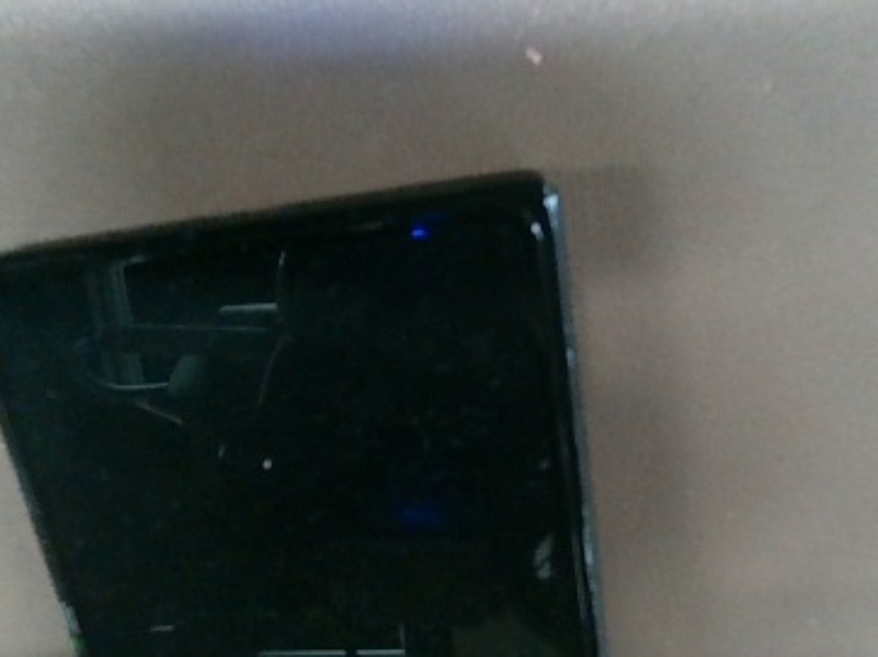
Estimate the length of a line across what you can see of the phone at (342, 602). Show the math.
Actual size ~ 6.9 cm
Edge pixels: (73, 630), (594, 577)
Apparent size = sqrt((594 - 73)**2 + (630 - 577)**2) = 524 px
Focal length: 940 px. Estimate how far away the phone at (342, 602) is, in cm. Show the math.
Distance = focal length * actual size / apparent size = 940 * 6.9 / 524 = 12.4 cm
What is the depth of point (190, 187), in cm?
11.2
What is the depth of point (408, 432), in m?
0.114
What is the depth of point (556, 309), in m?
0.109
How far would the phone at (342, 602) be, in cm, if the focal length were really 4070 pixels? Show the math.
Distance = focal length * actual size / apparent size = 4070 * 6.9 / 524 = 53.6 cm
